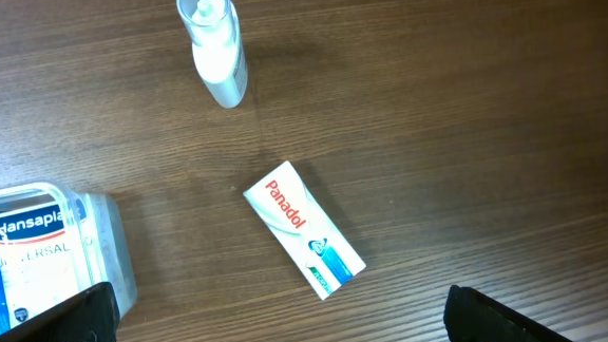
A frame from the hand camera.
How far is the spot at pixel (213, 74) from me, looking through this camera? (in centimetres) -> It's 23.3 centimetres away.
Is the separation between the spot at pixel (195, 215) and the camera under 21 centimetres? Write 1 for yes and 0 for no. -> 0
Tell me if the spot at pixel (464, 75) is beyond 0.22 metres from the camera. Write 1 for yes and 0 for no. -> 1
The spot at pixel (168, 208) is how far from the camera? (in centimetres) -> It's about 31.8 centimetres away.
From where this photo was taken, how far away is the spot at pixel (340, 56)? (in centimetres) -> 34.2 centimetres, roughly.
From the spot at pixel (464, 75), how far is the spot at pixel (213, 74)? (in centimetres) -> My estimate is 25.8 centimetres.
